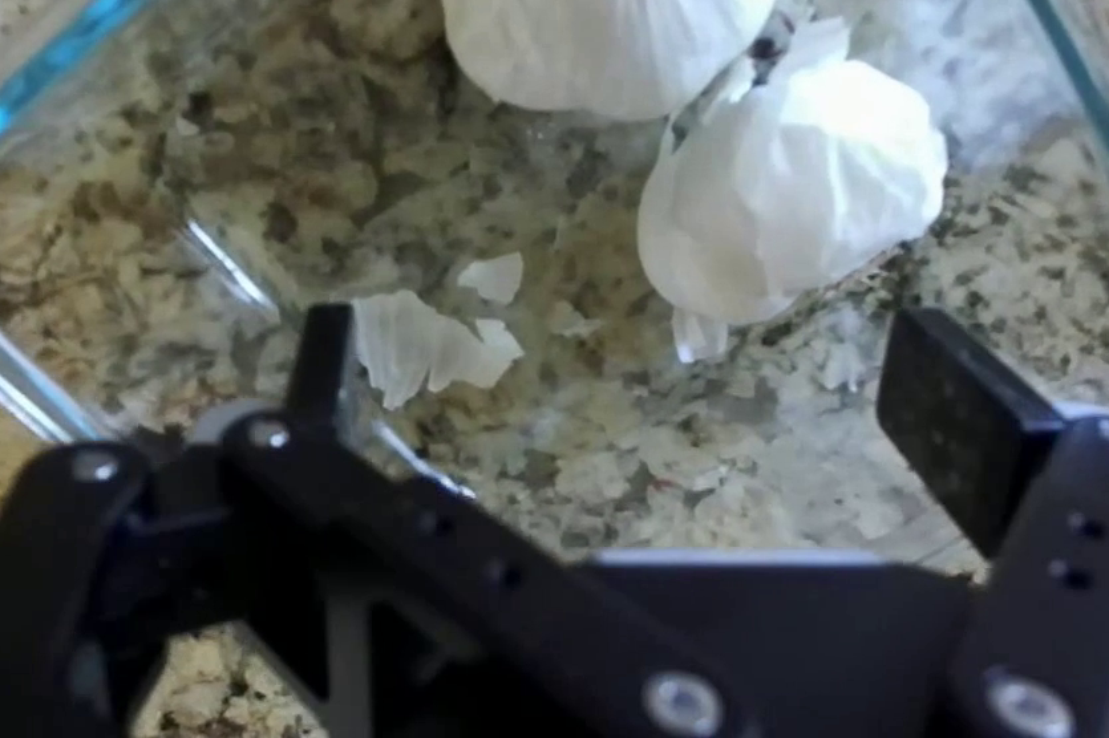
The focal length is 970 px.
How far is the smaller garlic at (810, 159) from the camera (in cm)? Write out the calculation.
Real size ≈ 5.8 cm
Edge pixels: (640, 260), (919, 95)
Apparent size = √((919 - 640)² + (260 - 95)²) = 324 px
Distance = focal length × real size / apparent size = 970 × 5.8 / 324 = 17.4 cm
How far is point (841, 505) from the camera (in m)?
0.243
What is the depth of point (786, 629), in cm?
8.7
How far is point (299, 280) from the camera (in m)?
0.216
